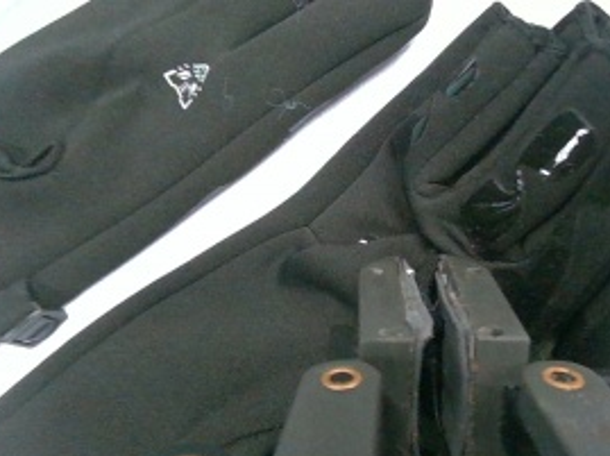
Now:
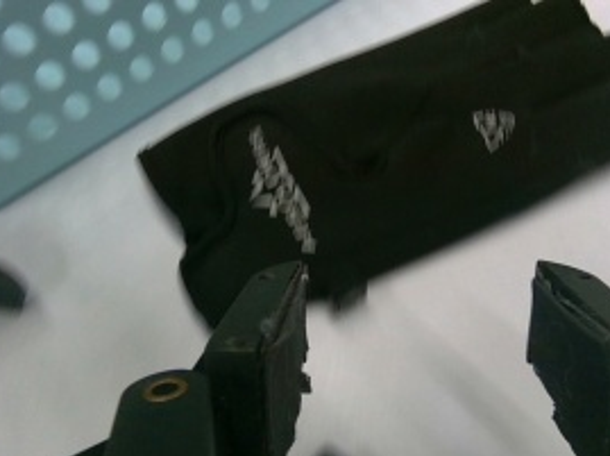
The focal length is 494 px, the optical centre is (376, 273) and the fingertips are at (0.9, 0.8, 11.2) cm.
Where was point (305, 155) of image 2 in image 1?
out of view
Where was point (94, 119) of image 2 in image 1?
out of view
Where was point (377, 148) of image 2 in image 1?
[53, 135]
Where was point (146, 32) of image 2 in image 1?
out of view
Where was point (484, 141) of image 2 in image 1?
[177, 101]
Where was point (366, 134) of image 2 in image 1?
[41, 120]
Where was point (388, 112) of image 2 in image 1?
[66, 87]
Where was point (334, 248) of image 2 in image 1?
[7, 263]
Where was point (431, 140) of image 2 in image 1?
[115, 111]
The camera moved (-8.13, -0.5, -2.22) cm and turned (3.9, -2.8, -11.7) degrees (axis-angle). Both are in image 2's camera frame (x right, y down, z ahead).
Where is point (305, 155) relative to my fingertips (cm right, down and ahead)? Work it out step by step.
Match in image 1: out of view, so can't triangulate
Estimated depth ≈ 17.7 cm
Right of the camera = (x - centre x) · depth / focal length = (305 - 376) · 17.7 / 494 = -2.5 cm
Down from the camera = (y - centre y) · depth / focal length = (155 - 273) · 17.7 / 494 = -4.2 cm
Offset = (right, down, depth) - fingertips = (-2.5, -4.2, 17.7) - (0.9, 0.8, 11.2) = (-3.4, -5.0, 6.5) cm
Is that point where the fingertips would close? no
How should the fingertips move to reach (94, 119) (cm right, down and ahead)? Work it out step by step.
Match in image 1: out of view, so can't triangulate
Estimated depth ≈ 20.2 cm
Right of the camera ≈ -11.7 cm
Down from the camera ≈ -6.4 cm
Offset = (right, down, depth) - fingertips = (-11.7, -6.4, 20.2) - (0.9, 0.8, 11.2) = (-12.6, -7.2, 9.0) cm
Is that point where the fingertips would close? no
